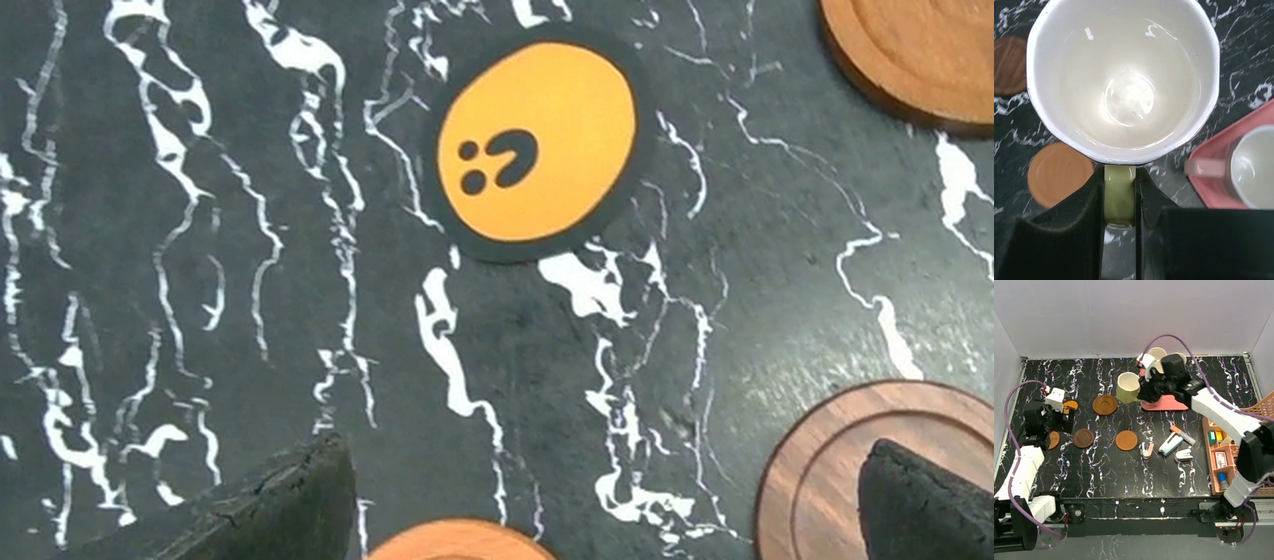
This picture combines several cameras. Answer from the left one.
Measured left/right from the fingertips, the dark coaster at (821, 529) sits 0.06 m to the right.
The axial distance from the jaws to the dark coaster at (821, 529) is 0.04 m.
